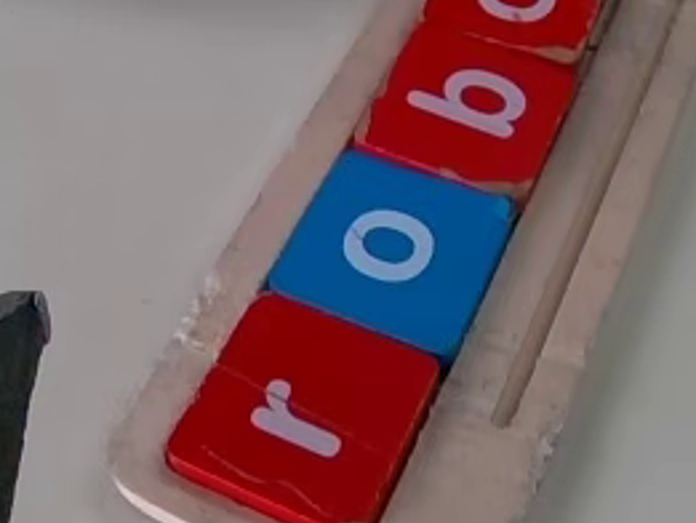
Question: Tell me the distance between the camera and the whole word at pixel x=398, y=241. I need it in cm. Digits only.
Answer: 16.8

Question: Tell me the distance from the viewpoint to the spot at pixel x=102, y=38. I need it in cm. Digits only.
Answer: 20.6

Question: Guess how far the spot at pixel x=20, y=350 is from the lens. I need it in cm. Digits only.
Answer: 9.2

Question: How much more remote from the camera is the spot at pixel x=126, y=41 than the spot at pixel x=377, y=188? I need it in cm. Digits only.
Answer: 3.2

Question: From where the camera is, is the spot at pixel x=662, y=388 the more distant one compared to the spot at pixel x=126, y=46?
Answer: No.

